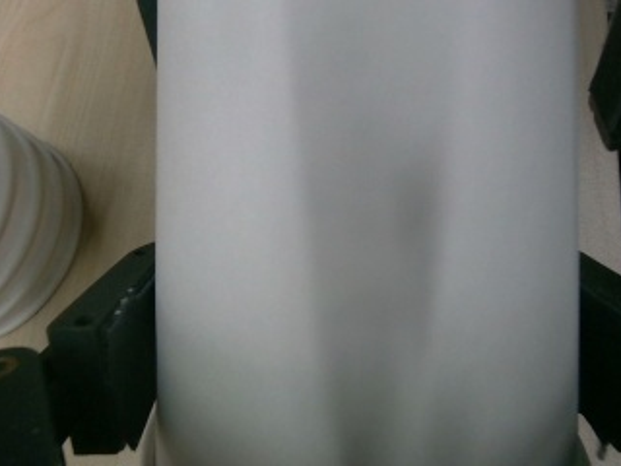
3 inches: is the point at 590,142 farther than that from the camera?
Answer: yes
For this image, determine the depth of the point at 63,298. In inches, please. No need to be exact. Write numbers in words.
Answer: six inches
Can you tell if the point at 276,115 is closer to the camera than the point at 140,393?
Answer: yes
